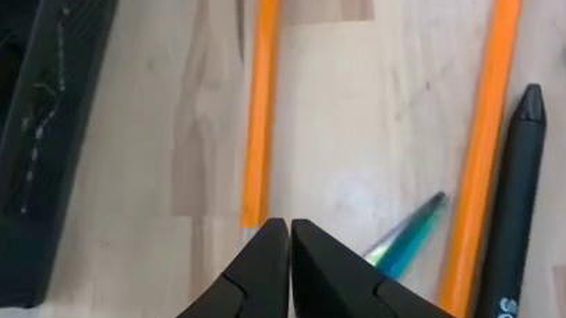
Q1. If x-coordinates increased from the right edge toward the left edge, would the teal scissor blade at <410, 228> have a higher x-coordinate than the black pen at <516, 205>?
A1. yes

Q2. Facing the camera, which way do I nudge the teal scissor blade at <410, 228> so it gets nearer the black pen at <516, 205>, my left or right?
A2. left

